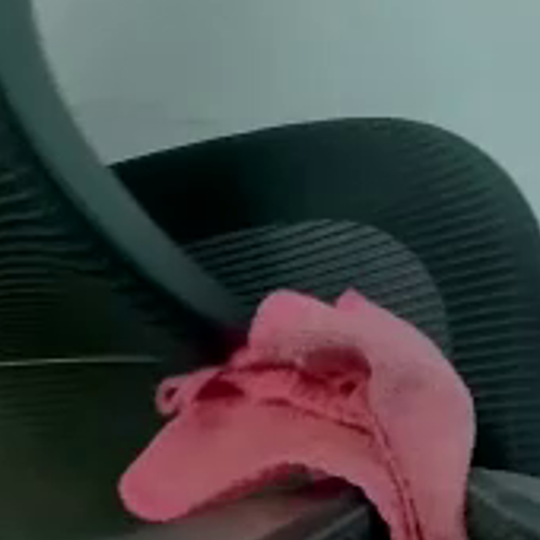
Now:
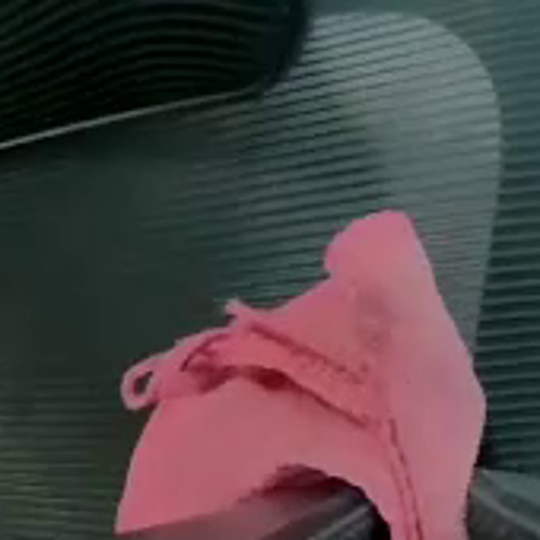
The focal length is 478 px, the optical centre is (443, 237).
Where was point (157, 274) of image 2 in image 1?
hidden
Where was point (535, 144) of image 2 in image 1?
[472, 357]
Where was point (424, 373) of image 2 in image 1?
moved
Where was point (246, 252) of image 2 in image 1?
hidden
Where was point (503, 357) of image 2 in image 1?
hidden
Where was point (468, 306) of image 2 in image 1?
hidden
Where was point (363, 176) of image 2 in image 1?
hidden
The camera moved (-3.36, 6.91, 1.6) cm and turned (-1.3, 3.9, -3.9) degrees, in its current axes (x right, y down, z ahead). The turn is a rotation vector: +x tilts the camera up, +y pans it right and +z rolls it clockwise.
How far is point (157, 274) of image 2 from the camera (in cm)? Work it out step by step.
Match in image 1: hidden, so can't triangulate
Estimated depth: about 15.4 cm
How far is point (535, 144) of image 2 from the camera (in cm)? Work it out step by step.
Match in image 1: (472, 357)
Lens distortion: small
With the camera's turn undone = (472, 357) rotated by (1.3, -3.9, 3.9) degrees = (432, 346)
Parallax in y = 346 - 144 = 202 px
Pixels from centre = 346 - 237 = 109 px
Depth = (focal length * move down - pixels from centre * move ahead) / parallax = (478 * 6.91 - 109 * 1.6) / 202 = (3302.98 - 174.4) / 202 = 3128.58 / 202 = 15.5 cm
